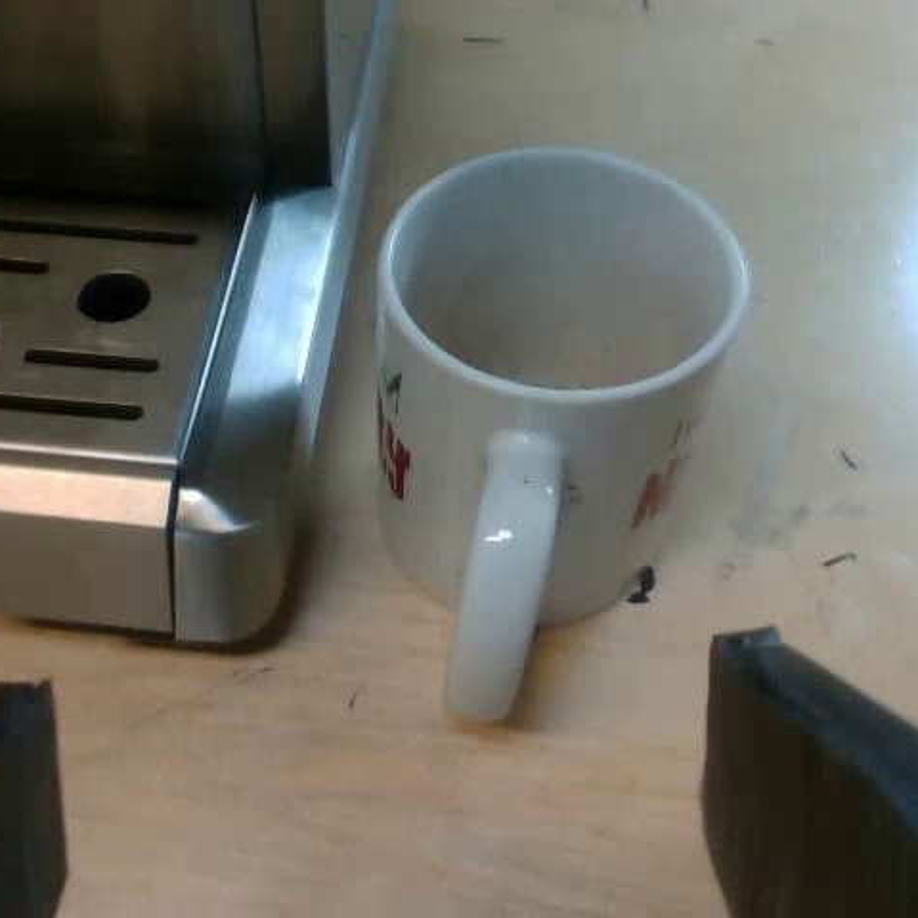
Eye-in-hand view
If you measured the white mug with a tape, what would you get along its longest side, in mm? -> 122
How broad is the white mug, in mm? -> 75
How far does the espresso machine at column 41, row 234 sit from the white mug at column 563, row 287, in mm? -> 144
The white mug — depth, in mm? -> 313
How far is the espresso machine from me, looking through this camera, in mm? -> 326
